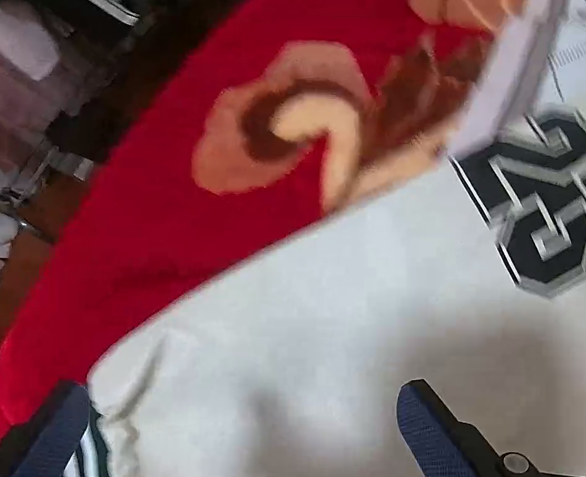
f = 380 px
Q1. Hey, which is nearer the camera, the point at (534, 89) or the point at (505, 337)?
Options: the point at (505, 337) | the point at (534, 89)
A1. the point at (505, 337)

Q2. does the point at (427, 340) sit further than 300 mm away from the lens
Options: No | Yes
A2. No

Q3. How far do you reckon the point at (427, 340) is from the point at (168, 316)?
Options: 215 mm | 143 mm | 322 mm | 96 mm
A3. 143 mm

Q4. Please verify whether the lens is less than 200 mm from the point at (173, 126).
Options: Yes | No
A4. No

Q5. Depth of the point at (119, 421) from the viewer?
Options: 578 mm | 329 mm | 188 mm
A5. 188 mm

Q6. The point at (168, 316): less than 500 mm from camera?
Options: No | Yes
A6. Yes

Q7. How far is it from the point at (119, 421) over to the point at (173, 126)?
Options: 233 mm | 507 mm
A7. 233 mm

Q8. Quick one: depth of the point at (335, 115)?
Options: 246 mm | 161 mm
A8. 246 mm

